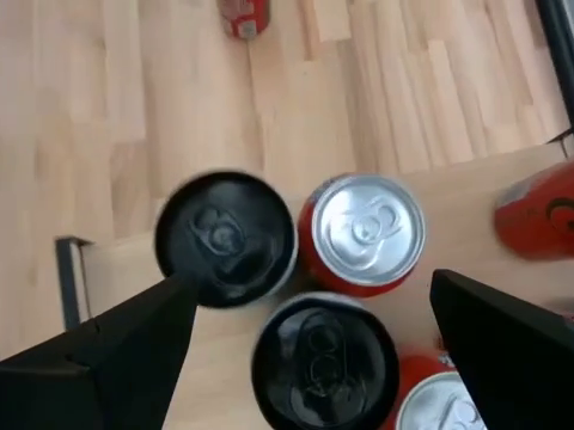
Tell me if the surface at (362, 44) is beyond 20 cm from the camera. Yep
